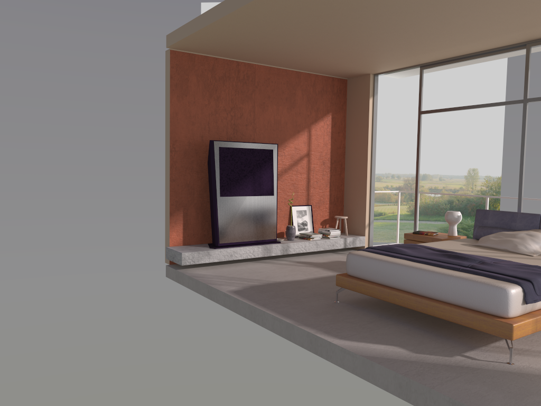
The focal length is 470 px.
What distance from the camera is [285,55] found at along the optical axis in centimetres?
704

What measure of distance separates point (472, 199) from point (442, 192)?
1569mm

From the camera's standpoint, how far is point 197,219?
7.19 m

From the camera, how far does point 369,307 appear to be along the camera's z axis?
16.3ft

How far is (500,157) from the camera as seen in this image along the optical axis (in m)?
24.3

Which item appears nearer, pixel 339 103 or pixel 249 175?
pixel 249 175

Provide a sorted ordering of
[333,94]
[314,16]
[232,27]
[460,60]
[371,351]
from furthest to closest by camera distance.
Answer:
[333,94] → [460,60] → [232,27] → [314,16] → [371,351]

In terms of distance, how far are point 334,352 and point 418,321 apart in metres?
1.10

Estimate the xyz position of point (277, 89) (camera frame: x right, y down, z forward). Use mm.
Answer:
(120, -1903, 7866)

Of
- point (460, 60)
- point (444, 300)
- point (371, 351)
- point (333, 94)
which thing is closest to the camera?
point (371, 351)

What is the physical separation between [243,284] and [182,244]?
1625 mm

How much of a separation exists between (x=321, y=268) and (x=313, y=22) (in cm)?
339

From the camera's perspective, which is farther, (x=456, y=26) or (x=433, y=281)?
(x=456, y=26)

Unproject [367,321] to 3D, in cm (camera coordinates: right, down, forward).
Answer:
(93, 114, 449)

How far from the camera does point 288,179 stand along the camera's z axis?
8.12 meters

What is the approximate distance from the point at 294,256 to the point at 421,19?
4.13 meters

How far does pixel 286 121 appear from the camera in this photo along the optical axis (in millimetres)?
8009

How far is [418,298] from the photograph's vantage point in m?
4.22

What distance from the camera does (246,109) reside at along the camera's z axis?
7556 millimetres

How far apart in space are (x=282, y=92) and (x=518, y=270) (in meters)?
4.98

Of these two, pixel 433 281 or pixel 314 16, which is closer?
pixel 433 281

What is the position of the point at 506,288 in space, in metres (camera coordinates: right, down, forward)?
(1.83, 0.67, 3.63)

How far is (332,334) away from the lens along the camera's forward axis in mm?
4119
